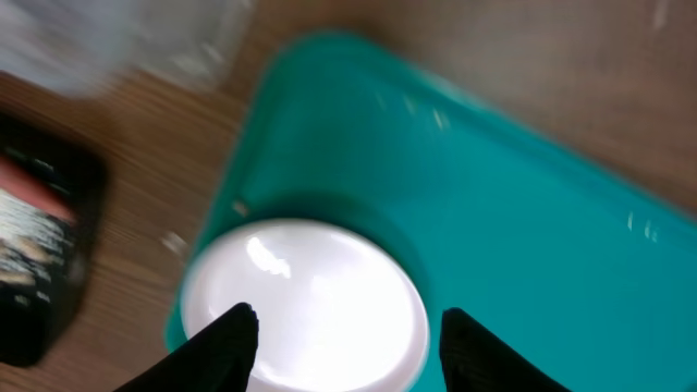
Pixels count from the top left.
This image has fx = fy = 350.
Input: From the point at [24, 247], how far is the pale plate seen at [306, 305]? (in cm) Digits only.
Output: 23.1
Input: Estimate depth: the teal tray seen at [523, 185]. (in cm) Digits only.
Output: 23.6
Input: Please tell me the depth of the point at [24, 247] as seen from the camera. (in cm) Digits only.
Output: 28.1
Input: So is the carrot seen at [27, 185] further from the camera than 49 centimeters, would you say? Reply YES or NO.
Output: NO
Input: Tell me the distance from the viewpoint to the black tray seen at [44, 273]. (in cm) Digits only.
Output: 29.1
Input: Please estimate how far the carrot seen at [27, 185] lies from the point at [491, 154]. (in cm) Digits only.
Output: 32.4
